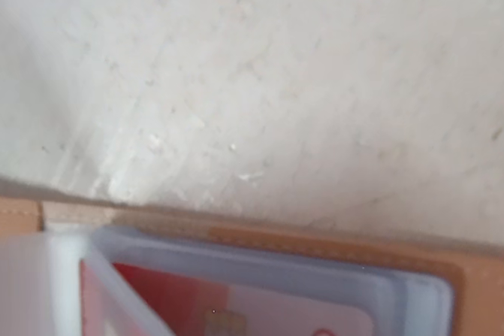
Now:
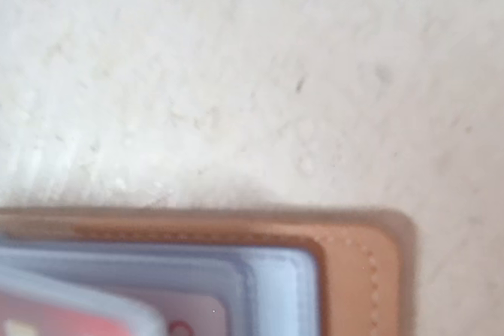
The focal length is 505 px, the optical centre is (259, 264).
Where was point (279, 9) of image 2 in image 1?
[489, 61]
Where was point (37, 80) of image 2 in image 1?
[220, 94]
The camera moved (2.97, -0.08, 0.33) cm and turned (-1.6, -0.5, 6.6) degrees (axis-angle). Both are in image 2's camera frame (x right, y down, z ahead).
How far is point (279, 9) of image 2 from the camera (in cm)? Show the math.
Match in image 1: (489, 61)
Lens distortion: small, but non-square pixels can throw off triangulation
Depth: about 7.4 cm
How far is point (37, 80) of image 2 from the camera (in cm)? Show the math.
Match in image 1: (220, 94)
Lens distortion: small, but non-square pixels can throw off triangulation
Depth: about 9.0 cm
